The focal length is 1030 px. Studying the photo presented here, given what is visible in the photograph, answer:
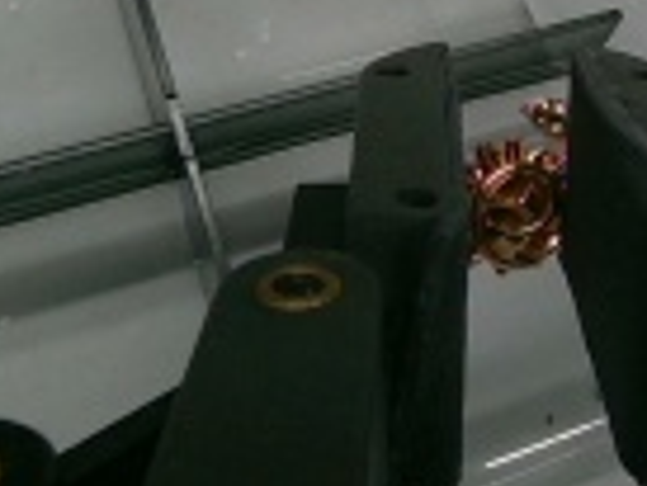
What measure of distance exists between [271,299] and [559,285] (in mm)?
81

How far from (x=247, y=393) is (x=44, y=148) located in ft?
0.289

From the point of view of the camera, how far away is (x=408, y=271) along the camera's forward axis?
7.9 centimetres

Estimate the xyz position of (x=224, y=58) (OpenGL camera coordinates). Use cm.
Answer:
(-1.4, 2.7, -15.0)

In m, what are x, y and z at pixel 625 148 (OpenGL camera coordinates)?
(0.026, 0.008, -0.085)

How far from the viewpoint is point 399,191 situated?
0.081 m

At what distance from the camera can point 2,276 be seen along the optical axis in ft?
0.454

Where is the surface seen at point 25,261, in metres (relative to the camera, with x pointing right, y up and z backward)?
(-0.038, -0.002, -0.139)

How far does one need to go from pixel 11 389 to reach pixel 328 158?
0.166 feet

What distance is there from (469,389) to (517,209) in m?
0.046

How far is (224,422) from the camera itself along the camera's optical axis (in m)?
0.063

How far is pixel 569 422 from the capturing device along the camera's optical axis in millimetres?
141

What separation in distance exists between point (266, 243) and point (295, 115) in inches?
0.70

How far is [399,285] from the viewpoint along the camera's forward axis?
0.079 m

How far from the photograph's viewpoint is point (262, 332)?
0.070m

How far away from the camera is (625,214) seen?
8.4 centimetres

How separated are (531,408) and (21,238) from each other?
0.234ft

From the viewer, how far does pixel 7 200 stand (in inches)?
5.42
